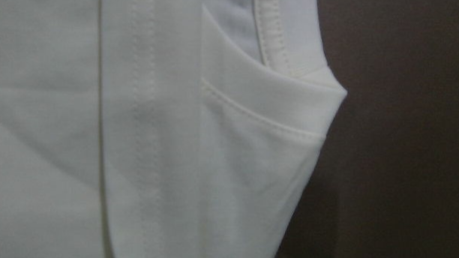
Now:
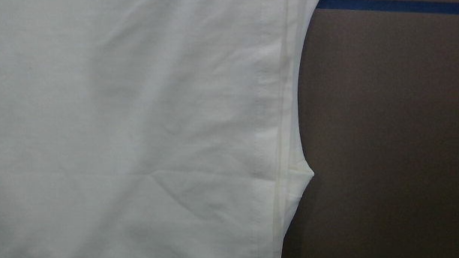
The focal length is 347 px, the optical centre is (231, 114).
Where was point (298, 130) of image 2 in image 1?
[314, 6]
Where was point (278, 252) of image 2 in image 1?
[277, 250]
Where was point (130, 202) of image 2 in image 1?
out of view
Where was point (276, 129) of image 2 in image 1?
[275, 0]
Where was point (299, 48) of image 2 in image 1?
out of view
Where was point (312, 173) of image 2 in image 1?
[342, 90]
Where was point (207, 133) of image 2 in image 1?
[123, 1]
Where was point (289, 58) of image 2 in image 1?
out of view
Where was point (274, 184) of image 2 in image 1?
[270, 114]
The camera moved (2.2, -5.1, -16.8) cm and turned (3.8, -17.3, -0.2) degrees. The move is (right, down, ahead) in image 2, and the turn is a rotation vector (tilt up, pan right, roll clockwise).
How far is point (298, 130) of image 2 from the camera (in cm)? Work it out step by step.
In image 1: (314, 6)
Lens distortion: small
Corrected for the turn = (314, 6) rotated by (-3.8, 17.3, 0.2) degrees = (435, 19)
Shift in x = 435 − 298 = 137 px
Pixels from centre = 435 − 231 = 204 px
Depth = (focal length × move right − pixels from centre × move ahead) ÷ shift = (347 × 2.2 − 204 × (-16.8)) ÷ 137 = (763.4 − (-3427.2)) ÷ 137 = 4190.6 ÷ 137 = 30.6 cm
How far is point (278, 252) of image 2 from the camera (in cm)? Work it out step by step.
In image 1: (277, 250)
Lens distortion: small
Corrected for the turn = (277, 250) rotated by (-3.8, 17.3, 0.2) degrees = (395, 292)
Shift in x = 395 − 278 = 117 px
Pixels from centre = 395 − 231 = 164 px
Depth = (focal length × move right − pixels from centre × move ahead) ÷ shift = (347 × 2.2 − 164 × (-16.8)) ÷ 117 = (763.4 − (-2755.2)) ÷ 117 = 3518.6 ÷ 117 = 30.1 cm
